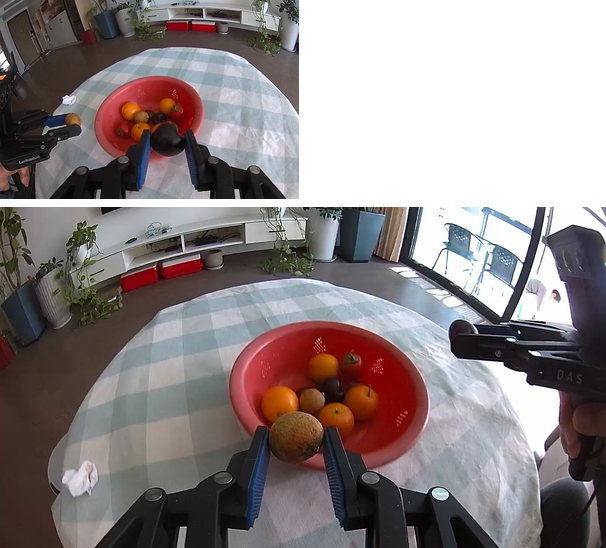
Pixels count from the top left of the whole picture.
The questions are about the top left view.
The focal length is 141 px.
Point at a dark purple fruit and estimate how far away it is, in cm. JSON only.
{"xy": [167, 142], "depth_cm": 11.1}
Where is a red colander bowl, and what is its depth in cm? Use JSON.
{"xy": [111, 136], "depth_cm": 23.7}
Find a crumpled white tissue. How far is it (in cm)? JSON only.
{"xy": [69, 100], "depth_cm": 36.6}
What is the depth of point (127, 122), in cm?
27.7
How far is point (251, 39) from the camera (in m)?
1.554
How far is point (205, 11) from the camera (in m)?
1.611
